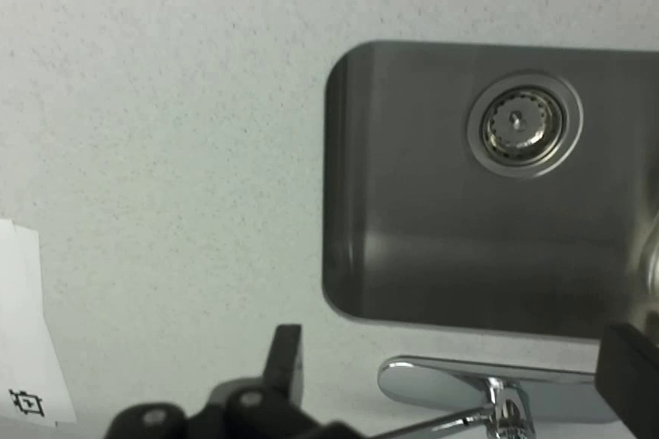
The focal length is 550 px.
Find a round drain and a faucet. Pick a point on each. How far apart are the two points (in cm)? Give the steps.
Round drain: pixel (524, 122), depth ≈ 58.7 cm
Faucet: pixel (484, 389), depth ≈ 55.4 cm
Difference across the image ≈ 28.2 cm
Depth difference = 58.7 − 55.4 = 3.3 cm
Total distance = √(difference across the image² + depth difference²) = √(28.2² + 3.3²) = 28.4 cm
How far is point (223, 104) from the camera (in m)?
0.445
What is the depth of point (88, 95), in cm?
45.3
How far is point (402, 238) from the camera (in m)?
0.660
